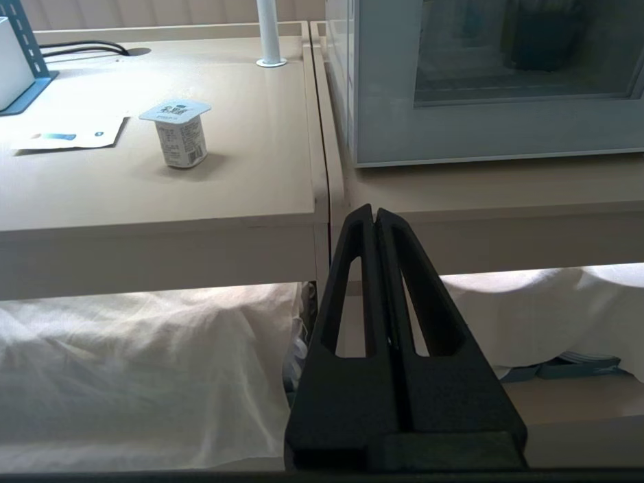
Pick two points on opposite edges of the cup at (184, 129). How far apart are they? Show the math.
Actual size ≈ 7.7 cm
Opposite edges: (168, 100), (202, 160)
Size in the image = √((202 − 168)² + (160 − 100)²) = 69 px
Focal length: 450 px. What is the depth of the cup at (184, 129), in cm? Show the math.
Depth = focal length × actual size ÷ size in the image = 450 × 7.7 ÷ 69 = 50.2 cm
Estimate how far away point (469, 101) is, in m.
0.469
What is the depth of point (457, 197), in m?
0.481
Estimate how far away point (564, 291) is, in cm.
75.2
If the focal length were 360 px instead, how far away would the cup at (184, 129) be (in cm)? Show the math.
Depth = focal length × actual size ÷ size in the image = 360 × 7.7 ÷ 69 = 40.2 cm
